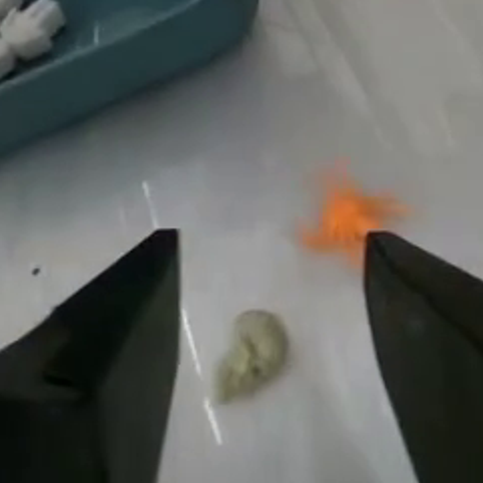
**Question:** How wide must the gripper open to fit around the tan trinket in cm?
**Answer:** 1.4 centimeters.

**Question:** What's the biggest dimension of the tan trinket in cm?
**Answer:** 2.4 centimeters.

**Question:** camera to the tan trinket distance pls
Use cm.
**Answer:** 16.5 centimeters.

